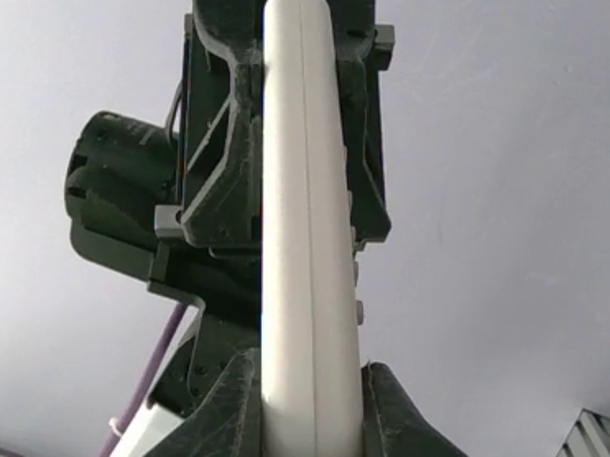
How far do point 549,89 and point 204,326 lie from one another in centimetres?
44.7

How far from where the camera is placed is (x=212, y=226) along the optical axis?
0.225m

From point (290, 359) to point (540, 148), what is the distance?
0.600 m

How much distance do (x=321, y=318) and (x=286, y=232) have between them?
0.062ft

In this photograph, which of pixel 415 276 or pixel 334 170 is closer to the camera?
pixel 334 170

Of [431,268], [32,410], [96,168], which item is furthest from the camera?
[32,410]

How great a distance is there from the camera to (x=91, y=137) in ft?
1.078

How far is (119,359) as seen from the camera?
74.7 cm

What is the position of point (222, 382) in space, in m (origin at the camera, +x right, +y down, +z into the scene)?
(-0.014, 0.027, 0.125)

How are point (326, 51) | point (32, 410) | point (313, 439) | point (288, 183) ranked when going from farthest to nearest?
point (32, 410), point (326, 51), point (288, 183), point (313, 439)

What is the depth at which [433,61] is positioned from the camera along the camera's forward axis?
65.2 cm

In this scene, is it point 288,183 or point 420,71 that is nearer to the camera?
point 288,183

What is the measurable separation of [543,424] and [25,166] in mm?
585

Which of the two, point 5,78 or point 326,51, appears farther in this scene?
point 5,78

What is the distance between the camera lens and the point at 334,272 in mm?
119

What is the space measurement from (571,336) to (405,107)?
282mm

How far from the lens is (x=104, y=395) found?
0.758 meters

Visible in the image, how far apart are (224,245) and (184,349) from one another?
12.7cm

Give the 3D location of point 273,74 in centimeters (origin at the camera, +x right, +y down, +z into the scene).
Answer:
(-0.6, -3.2, 15.5)

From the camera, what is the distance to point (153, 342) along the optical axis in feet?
2.423

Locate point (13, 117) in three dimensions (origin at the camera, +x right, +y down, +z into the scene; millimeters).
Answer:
(-276, -104, 698)

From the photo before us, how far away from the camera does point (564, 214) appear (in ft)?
2.196

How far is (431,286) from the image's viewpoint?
2.293ft
